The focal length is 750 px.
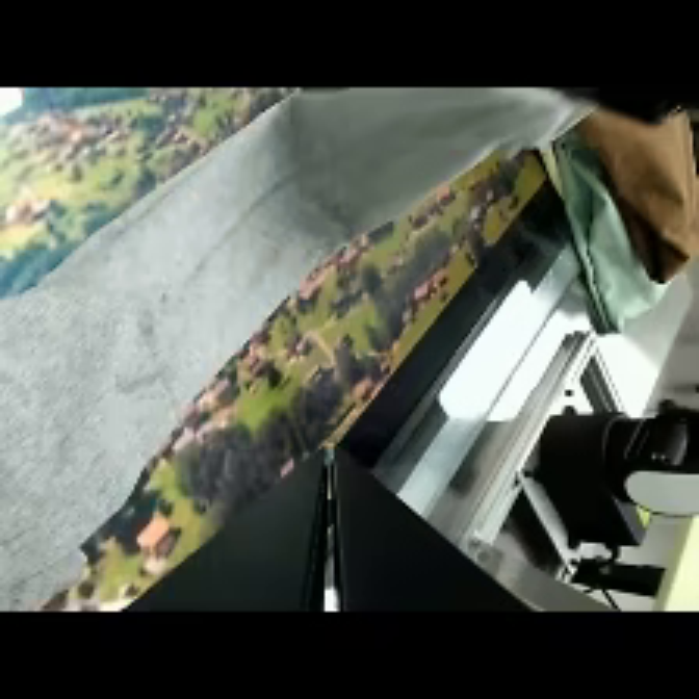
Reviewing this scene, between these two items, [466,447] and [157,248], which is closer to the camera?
[157,248]

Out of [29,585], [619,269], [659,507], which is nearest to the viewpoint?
[29,585]

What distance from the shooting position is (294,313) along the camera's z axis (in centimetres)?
61.4

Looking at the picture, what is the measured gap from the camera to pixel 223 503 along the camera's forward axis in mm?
558

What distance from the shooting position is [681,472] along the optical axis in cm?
64.3

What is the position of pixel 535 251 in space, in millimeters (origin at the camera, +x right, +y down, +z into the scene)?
(238, -126, 851)

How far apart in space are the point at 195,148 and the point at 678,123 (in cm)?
57.6

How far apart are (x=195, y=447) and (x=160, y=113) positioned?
24.3 cm

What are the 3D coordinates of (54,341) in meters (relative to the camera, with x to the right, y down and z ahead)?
(-0.160, -0.012, 0.443)

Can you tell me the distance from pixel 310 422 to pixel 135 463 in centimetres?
18.0

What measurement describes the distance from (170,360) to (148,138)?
0.535 feet

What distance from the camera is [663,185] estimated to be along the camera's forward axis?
0.819 meters

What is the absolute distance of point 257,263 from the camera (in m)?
0.552

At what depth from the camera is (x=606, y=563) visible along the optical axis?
2.724ft

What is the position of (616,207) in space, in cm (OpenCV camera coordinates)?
(33.0, -17.5, 84.9)

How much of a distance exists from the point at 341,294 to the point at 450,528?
0.806ft

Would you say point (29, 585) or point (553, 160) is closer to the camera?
point (29, 585)

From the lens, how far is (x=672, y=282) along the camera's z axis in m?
1.095

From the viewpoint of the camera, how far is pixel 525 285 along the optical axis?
829 millimetres

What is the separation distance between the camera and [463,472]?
2.374 ft

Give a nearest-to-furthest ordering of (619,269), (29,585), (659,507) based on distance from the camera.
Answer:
(29,585) → (659,507) → (619,269)

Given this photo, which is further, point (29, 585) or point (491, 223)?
point (491, 223)

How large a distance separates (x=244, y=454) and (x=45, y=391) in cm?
17.8
